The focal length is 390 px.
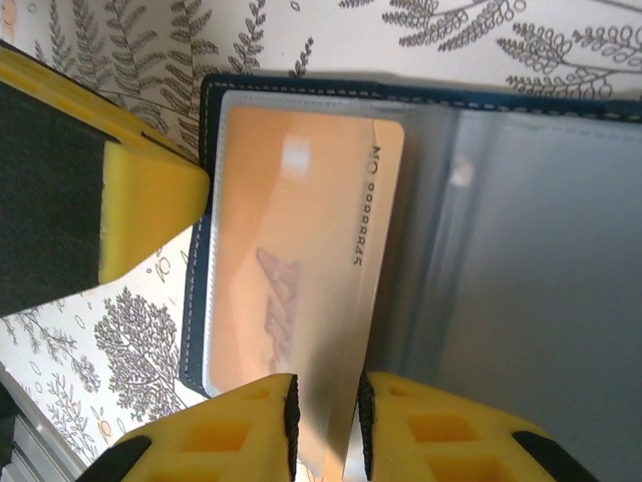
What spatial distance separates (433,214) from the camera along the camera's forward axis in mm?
91

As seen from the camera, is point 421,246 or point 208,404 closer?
point 208,404

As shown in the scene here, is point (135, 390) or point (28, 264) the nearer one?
point (28, 264)

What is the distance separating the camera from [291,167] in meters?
0.095

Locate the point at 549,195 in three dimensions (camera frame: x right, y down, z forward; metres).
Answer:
(0.046, -0.009, 0.079)

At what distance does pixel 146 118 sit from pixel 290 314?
89 millimetres

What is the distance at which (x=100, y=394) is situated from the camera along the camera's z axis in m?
0.182

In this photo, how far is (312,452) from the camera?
0.099m

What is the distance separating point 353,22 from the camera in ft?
0.308

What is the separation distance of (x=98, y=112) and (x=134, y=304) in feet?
0.275

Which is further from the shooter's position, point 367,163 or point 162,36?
point 162,36

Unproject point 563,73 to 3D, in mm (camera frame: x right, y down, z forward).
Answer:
(46, -32, 75)

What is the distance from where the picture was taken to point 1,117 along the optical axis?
70mm

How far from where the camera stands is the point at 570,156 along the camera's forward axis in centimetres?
7.6

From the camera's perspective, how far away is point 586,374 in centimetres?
8.1

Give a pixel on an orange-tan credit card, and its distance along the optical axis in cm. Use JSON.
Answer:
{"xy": [291, 262], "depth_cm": 9.9}

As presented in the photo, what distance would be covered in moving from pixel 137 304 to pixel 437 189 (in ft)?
0.412

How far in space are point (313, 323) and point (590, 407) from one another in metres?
0.062
